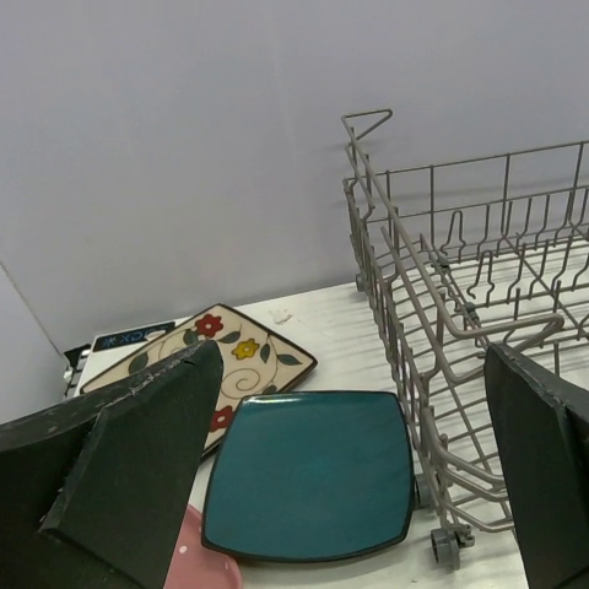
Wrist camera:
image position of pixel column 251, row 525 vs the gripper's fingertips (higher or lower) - lower
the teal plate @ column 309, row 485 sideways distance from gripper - left: 2 in
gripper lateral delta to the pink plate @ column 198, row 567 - left: 5 in
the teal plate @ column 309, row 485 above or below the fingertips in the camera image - below
